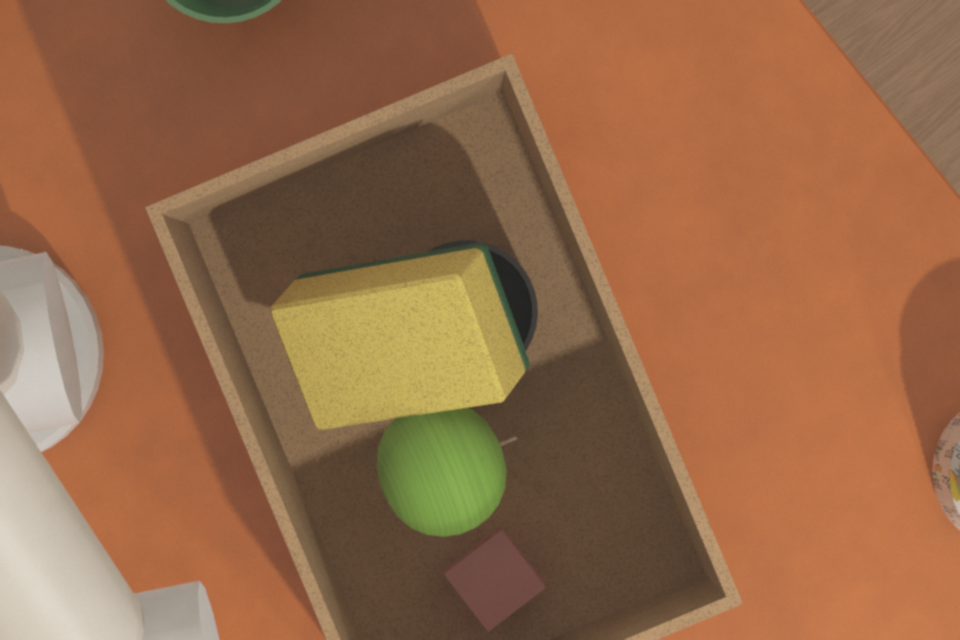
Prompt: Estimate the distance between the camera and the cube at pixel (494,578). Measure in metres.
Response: Close to 1.95 m.

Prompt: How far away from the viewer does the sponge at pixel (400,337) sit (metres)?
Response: Around 1.85 m.

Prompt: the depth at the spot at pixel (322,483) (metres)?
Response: Looks like 1.99 m.

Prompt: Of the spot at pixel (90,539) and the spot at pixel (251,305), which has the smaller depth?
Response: The spot at pixel (90,539) is nearer.

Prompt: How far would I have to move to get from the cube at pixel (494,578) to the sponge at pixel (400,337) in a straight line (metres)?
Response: I get 0.17 m.

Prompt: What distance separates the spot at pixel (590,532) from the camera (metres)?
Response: 1.99 m.

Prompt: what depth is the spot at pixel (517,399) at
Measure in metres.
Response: The camera is 1.99 m from the spot at pixel (517,399).

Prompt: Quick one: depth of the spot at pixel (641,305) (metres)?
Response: Roughly 1.99 m.

